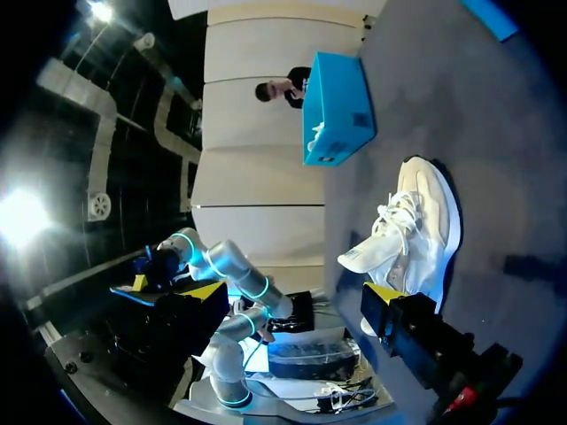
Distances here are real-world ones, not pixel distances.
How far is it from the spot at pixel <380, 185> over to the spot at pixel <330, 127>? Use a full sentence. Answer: distance from the spot at pixel <380, 185> to the spot at pixel <330, 127> is roughly 190 mm
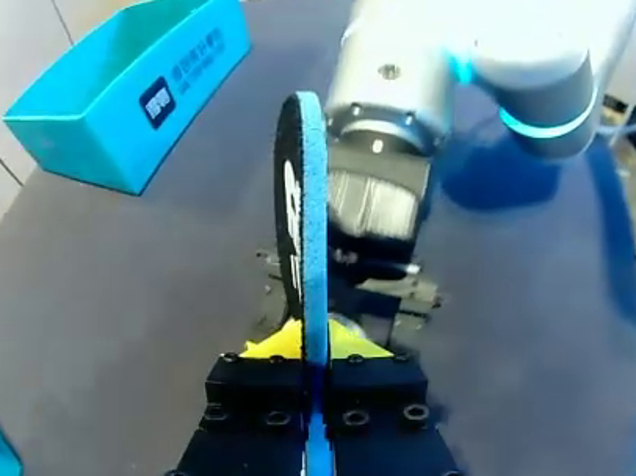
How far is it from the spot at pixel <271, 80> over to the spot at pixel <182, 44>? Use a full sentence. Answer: distance from the spot at pixel <271, 80> to the spot at pixel <182, 44> is roughly 160 mm
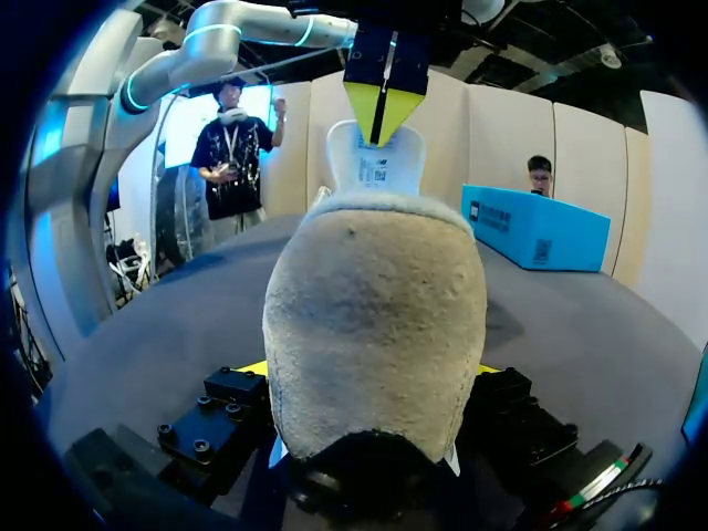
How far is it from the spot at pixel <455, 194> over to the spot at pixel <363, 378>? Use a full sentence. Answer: distance from the spot at pixel <455, 194> to the spot at pixel <363, 378> is roughly 1891 mm
